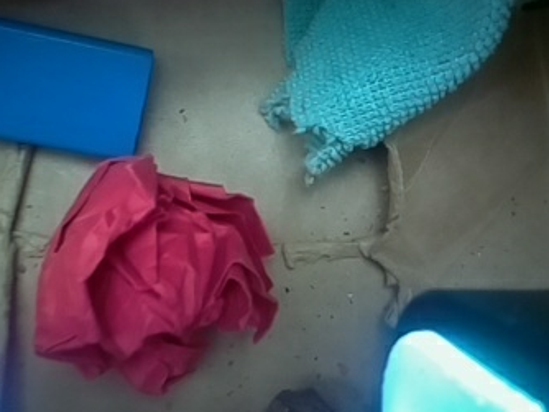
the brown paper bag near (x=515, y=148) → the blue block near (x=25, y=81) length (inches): 5
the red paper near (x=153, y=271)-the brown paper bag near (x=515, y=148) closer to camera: red paper
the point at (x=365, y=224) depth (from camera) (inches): 6
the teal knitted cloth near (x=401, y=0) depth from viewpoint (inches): 5
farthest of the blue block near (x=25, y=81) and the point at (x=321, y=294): point at (x=321, y=294)
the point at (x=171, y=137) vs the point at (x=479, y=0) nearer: point at (x=479, y=0)
